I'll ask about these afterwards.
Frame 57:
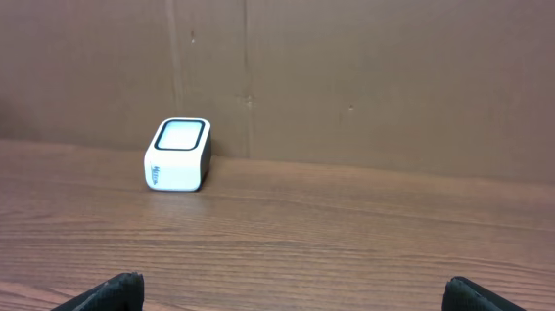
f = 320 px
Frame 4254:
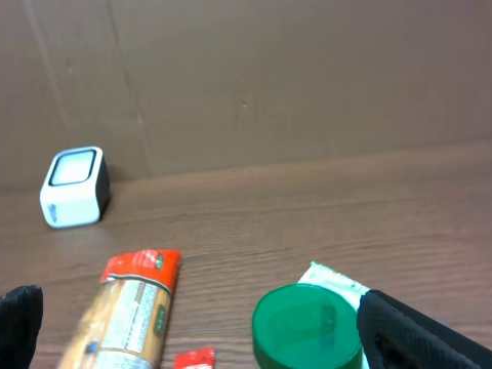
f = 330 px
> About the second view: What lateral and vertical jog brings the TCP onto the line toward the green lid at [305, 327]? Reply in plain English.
Approximately 0.062 m to the right and 0.086 m down.
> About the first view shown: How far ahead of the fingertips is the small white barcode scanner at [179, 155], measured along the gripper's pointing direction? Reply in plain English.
About 0.393 m, forward only.
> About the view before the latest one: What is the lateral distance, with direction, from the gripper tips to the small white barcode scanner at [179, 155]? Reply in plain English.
Best guess: 0.180 m to the left.
